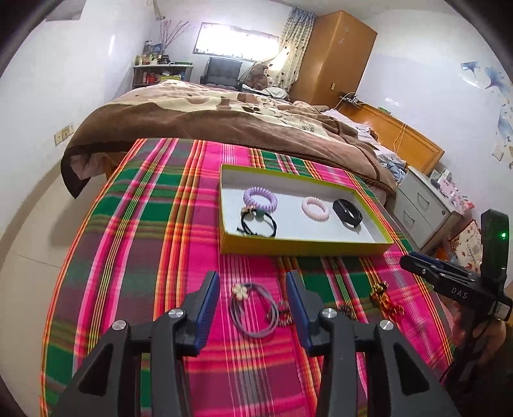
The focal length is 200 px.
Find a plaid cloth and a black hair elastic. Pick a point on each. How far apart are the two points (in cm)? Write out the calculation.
Plaid cloth: at (145, 246), depth ≈ 19.2 cm
Black hair elastic: at (259, 213), depth ≈ 27.2 cm
Gap in the image plane ≈ 13.3 cm
Depth gap = 27.2 − 19.2 = 8.0 cm
Total distance = √(gap in the image plane² + depth gap²) = √(13.3² + 8.0²) = 15.5 cm
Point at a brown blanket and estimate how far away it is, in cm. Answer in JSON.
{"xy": [170, 109], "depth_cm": 68.2}
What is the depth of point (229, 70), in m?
2.073
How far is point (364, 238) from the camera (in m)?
0.314
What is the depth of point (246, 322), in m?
0.168
